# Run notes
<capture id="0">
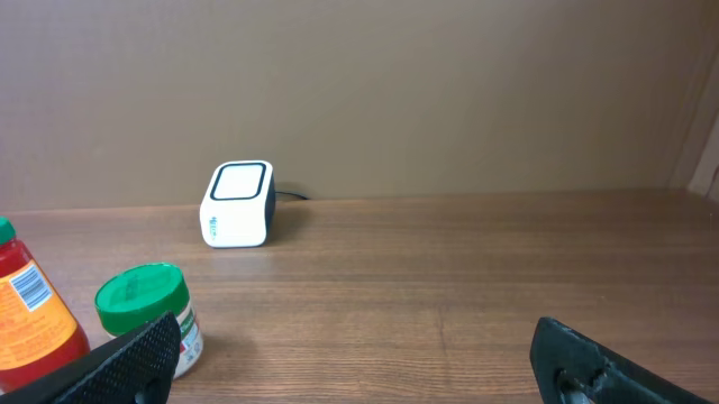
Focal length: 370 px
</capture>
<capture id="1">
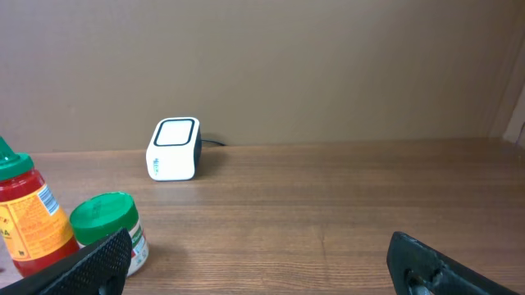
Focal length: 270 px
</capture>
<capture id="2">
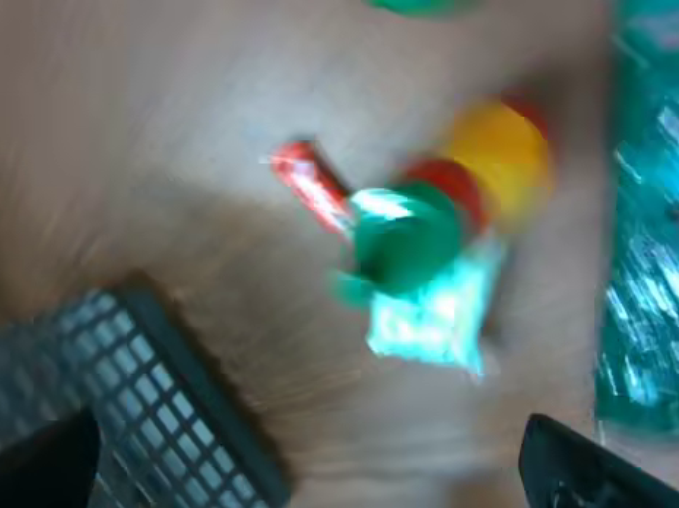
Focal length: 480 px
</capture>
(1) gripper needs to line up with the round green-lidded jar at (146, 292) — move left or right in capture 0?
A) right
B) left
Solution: B) left
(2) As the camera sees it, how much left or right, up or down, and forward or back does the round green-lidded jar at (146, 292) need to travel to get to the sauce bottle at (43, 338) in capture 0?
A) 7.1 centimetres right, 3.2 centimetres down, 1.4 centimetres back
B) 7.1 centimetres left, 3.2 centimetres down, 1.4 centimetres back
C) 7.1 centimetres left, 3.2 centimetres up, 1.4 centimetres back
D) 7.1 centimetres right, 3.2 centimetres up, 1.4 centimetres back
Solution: B) 7.1 centimetres left, 3.2 centimetres down, 1.4 centimetres back
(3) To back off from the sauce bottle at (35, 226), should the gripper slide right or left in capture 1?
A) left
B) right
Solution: B) right
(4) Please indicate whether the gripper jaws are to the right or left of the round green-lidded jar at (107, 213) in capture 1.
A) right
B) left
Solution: A) right
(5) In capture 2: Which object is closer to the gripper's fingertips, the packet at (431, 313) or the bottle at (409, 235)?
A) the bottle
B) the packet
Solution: A) the bottle
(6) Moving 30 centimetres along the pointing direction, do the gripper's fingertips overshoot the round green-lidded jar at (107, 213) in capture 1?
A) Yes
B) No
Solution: A) Yes
